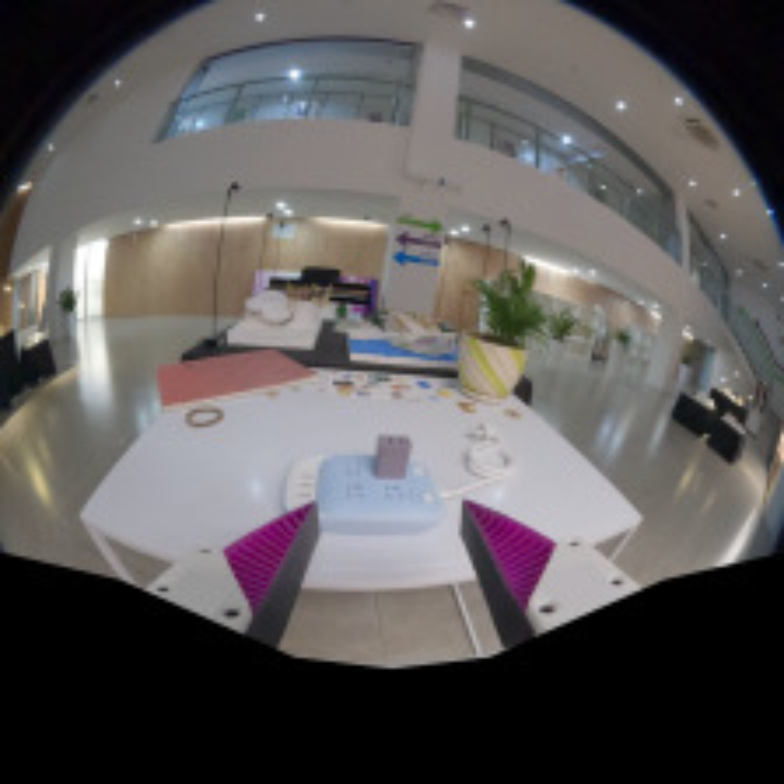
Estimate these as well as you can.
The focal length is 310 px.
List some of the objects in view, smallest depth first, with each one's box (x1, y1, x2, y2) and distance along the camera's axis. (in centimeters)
light blue power strip: [315, 455, 444, 536], 32.0 cm
white coiled cable: [441, 424, 514, 500], 49.5 cm
green potted plant: [458, 259, 546, 402], 67.6 cm
red folder: [158, 350, 315, 410], 68.1 cm
yellow striped plant pot: [458, 332, 525, 402], 68.5 cm
white device: [245, 290, 294, 326], 109.1 cm
green potted plant: [546, 308, 581, 368], 463.2 cm
green potted plant: [609, 329, 630, 374], 519.8 cm

